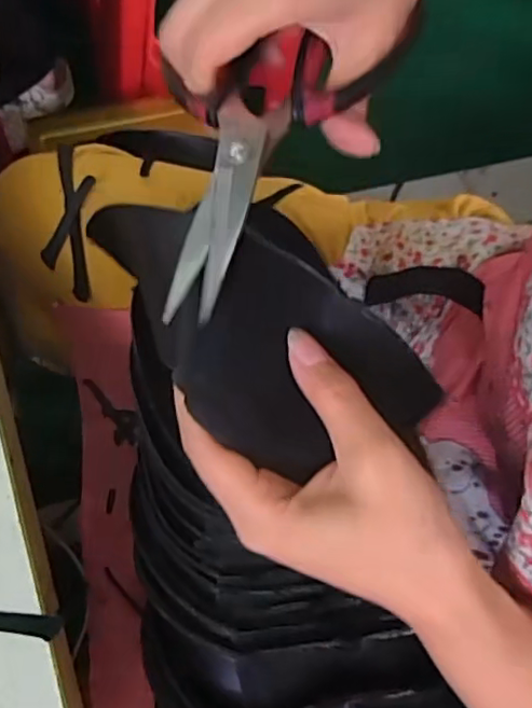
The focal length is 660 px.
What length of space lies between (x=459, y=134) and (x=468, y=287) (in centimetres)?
118.9

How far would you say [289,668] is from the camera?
32.0cm

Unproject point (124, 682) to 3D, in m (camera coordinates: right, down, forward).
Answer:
(-0.083, 0.193, 0.381)

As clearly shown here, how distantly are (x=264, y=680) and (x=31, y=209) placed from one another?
12.36 inches

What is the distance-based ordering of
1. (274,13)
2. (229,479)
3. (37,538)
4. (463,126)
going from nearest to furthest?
(229,479), (274,13), (37,538), (463,126)

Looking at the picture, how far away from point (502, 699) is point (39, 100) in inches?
46.26

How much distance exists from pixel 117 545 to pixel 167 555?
0.156 meters

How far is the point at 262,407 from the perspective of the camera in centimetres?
24.7

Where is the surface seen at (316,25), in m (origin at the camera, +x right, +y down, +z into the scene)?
(0.020, -0.131, 0.264)

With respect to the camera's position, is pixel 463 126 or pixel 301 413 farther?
pixel 463 126

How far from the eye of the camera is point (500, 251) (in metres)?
0.465

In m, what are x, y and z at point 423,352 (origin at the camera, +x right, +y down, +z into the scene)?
(0.108, -0.001, 0.460)

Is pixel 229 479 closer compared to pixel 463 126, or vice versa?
pixel 229 479

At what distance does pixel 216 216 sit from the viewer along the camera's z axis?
24.3 cm

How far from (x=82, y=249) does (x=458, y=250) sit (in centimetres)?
25.8

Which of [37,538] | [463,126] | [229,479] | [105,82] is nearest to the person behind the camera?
[229,479]

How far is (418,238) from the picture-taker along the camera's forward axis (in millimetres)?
489

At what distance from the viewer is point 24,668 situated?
29.5 centimetres

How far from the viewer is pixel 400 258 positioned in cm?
48.0

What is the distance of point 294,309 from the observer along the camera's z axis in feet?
0.832

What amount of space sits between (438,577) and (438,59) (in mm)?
1466

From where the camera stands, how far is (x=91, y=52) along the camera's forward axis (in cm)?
119.5

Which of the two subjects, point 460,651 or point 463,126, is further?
point 463,126
